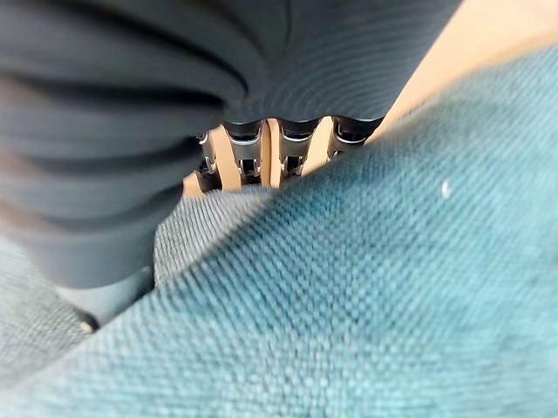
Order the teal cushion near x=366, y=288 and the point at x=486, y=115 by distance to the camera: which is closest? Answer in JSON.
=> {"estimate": "teal cushion near x=366, y=288"}
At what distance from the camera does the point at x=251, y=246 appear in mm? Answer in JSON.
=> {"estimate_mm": 92}
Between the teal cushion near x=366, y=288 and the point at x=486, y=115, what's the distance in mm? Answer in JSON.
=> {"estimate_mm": 99}
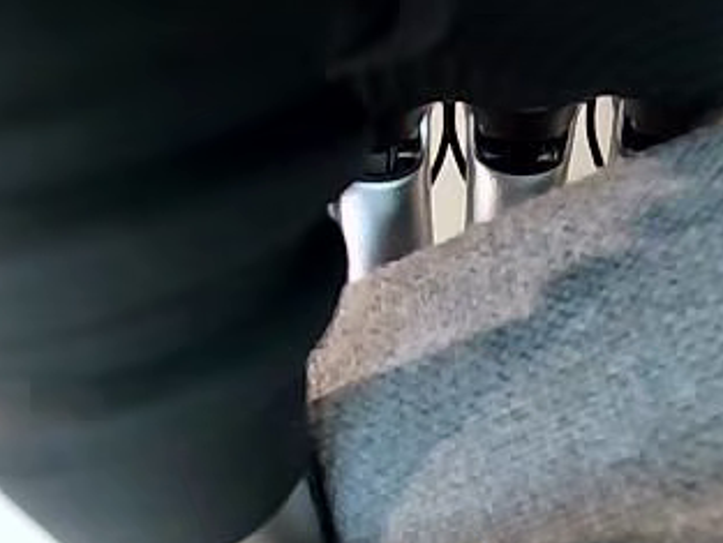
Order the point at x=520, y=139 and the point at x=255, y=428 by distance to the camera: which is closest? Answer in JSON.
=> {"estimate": "point at x=255, y=428"}
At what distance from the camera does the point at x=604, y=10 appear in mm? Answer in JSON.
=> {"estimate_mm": 67}
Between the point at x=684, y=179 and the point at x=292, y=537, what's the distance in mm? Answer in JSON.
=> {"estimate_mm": 58}
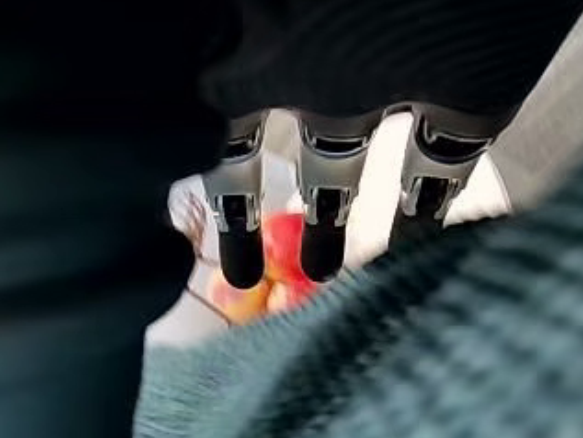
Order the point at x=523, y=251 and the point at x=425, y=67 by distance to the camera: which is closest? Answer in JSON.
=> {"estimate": "point at x=523, y=251"}
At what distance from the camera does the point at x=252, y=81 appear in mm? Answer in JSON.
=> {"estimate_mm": 79}
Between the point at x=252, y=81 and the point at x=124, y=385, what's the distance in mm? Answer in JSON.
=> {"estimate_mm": 43}
